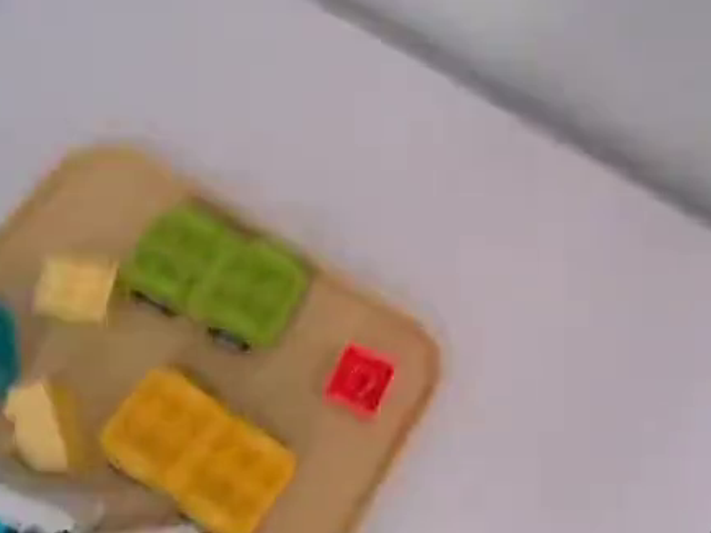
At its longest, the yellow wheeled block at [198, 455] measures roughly 9.9 centimetres.
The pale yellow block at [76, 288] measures 4.4 centimetres across.
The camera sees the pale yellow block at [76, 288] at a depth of 37.0 centimetres.
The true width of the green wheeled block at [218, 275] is 10.3 centimetres.
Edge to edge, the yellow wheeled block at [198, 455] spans 5.4 centimetres.
